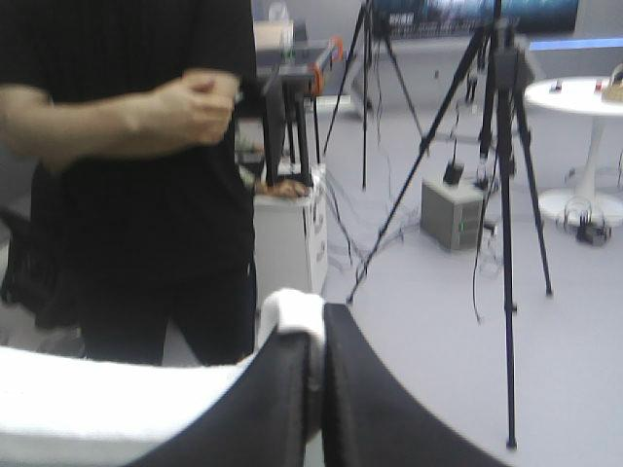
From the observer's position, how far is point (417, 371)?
1.757m

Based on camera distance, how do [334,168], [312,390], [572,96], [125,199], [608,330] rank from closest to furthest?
1. [312,390]
2. [125,199]
3. [608,330]
4. [572,96]
5. [334,168]

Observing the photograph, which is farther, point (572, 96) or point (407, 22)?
point (407, 22)

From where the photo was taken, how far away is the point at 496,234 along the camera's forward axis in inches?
99.69

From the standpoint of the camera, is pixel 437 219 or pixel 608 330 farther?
pixel 437 219

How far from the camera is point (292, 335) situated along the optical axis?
0.099 meters

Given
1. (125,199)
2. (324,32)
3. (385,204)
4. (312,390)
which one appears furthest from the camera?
(324,32)

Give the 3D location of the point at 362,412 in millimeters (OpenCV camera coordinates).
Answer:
(8, 31, 73)

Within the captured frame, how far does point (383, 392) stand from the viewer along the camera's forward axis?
7.9cm

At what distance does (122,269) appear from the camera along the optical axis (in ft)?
3.104

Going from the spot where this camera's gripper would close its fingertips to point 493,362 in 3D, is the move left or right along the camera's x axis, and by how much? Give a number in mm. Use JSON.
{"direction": "right", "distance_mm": 662}

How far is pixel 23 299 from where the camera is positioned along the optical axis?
1.686 meters

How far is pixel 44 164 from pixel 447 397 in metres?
1.410

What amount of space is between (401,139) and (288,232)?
8.039 feet

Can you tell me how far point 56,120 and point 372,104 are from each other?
3591 mm

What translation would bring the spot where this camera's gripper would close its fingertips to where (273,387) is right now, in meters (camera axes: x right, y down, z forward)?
(-0.008, -0.003, -0.042)

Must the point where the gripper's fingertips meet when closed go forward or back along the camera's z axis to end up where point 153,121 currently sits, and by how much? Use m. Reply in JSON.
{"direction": "forward", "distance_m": 0.582}

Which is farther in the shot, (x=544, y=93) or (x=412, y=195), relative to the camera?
(x=412, y=195)

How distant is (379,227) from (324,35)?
8.159ft

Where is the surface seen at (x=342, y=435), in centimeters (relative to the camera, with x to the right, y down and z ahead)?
(0.4, 3.1, 6.8)

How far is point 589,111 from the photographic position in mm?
2221

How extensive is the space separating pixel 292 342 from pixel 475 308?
2118 mm

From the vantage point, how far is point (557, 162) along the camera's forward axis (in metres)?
3.370

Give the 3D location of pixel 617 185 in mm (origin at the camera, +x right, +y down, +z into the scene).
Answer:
(1870, -155, 2961)

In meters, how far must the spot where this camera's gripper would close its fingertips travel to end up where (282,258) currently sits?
1.851

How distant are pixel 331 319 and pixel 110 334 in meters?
1.062

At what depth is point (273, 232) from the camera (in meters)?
1.913
